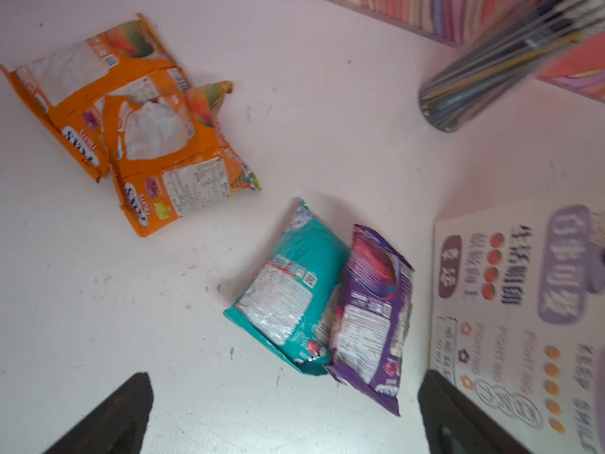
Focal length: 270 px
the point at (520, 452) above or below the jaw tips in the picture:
below
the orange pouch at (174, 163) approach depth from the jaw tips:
7.7 in
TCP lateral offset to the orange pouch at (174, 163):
left by 3.8 in
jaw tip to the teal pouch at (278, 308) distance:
6.6 in
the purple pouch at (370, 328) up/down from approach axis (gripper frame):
down by 3.8 in
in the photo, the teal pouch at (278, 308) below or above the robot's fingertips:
above
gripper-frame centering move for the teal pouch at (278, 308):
right by 0.1 in / down by 3.4 in
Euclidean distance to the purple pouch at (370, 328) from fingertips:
7.2 in
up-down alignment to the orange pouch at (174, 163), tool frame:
up by 1.2 in
